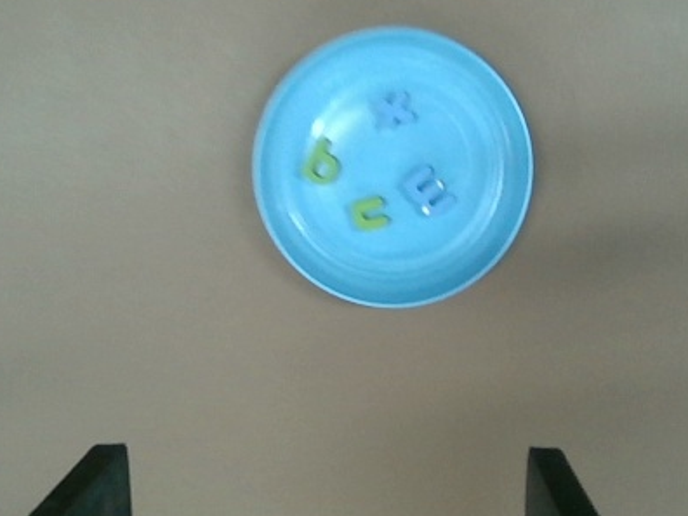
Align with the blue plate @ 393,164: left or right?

Right, I think.

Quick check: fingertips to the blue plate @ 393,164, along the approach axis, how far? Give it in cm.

Around 35 centimetres to go.

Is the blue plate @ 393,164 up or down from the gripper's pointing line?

It's up in the gripper's frame.

